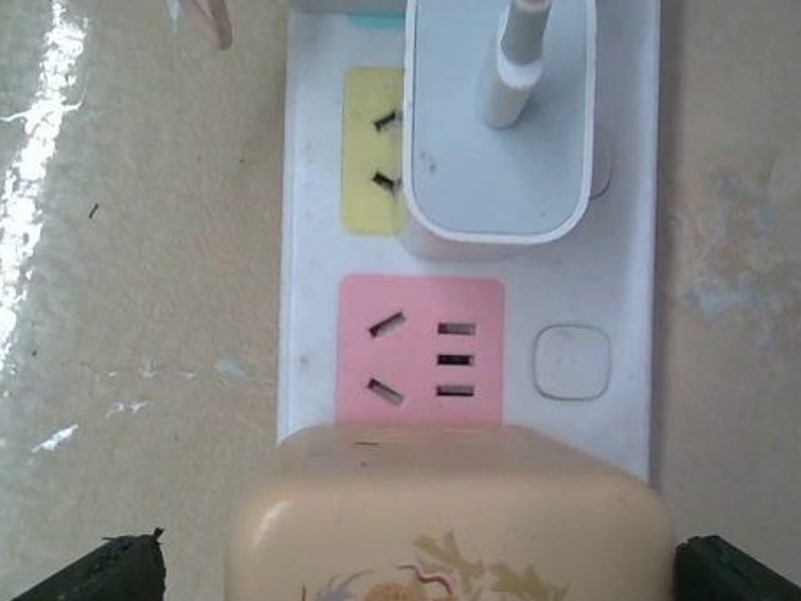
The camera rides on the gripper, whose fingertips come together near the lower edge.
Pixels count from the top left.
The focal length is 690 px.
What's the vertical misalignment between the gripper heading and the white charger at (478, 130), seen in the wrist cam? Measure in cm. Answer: 5.3 centimetres up
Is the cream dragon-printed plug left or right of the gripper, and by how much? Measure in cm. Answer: 0.4 centimetres right
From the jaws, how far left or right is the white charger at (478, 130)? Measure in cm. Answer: 1.0 centimetres right
